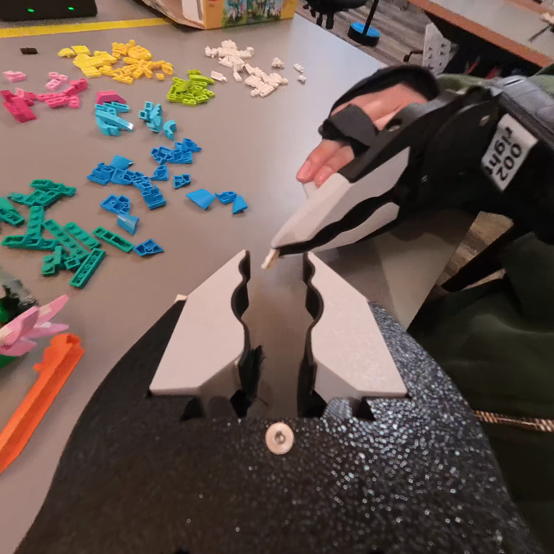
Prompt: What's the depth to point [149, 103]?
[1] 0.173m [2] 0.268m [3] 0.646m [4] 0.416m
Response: 2

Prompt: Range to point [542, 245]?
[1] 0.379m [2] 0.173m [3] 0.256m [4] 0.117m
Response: 2

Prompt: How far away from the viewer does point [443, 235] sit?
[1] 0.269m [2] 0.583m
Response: 1

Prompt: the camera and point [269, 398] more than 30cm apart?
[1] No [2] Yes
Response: 1

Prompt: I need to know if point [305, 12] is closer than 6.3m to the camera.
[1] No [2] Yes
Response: 2

